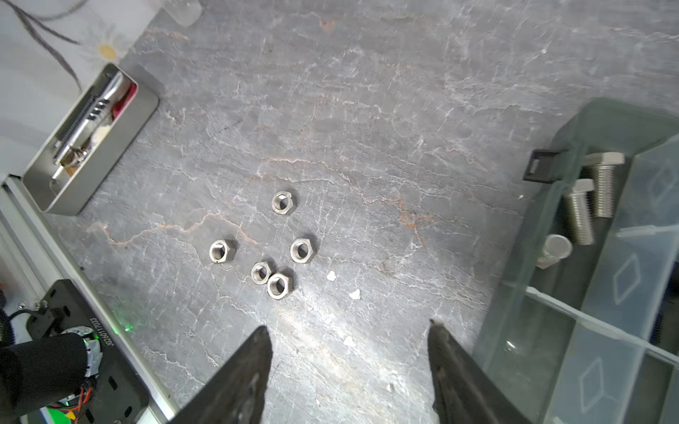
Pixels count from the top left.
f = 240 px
Query: Where along the depth axis is the spot at pixel (349, 203), counting from the camera?
A. 38.2 inches
B. 24.5 inches
C. 10.1 inches
D. 15.8 inches
Result: C
Query: Where along the depth axis is the spot at pixel (410, 110), counting from the camera?
A. 34.3 inches
B. 10.3 inches
C. 18.8 inches
Result: B
Query: Where along the depth axis is the spot at pixel (190, 345), counting from the camera?
A. 16.7 inches
B. 10.4 inches
C. 26.7 inches
D. 6.5 inches
Result: B
Query: Where along the depth axis is the spot at pixel (562, 239), counting from the camera?
A. 11.0 inches
B. 6.5 inches
Result: B
Query: Where along the depth axis is the spot at pixel (533, 190), counting from the camera?
A. 8.7 inches
B. 31.7 inches
C. 4.6 inches
D. 16.6 inches
Result: A
Query: Where along the depth axis is the spot at pixel (300, 349), counting from the camera?
A. 6.6 inches
B. 9.4 inches
Result: B
